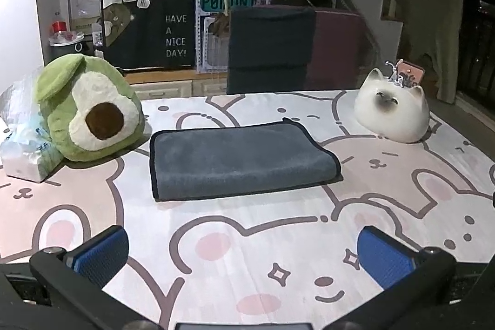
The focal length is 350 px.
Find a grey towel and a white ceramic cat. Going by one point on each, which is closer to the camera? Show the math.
Grey towel: pixel (239, 161), depth ≈ 56.6 cm
White ceramic cat: pixel (393, 111), depth ≈ 64.7 cm
Comparison: 56.6 < 64.7
Closer to the camera: grey towel
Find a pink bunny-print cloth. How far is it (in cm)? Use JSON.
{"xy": [244, 255], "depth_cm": 41.5}
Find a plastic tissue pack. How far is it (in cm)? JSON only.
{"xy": [23, 134], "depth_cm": 47.7}
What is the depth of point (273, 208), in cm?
49.2
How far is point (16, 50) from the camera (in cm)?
180.5
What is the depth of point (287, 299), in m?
0.361
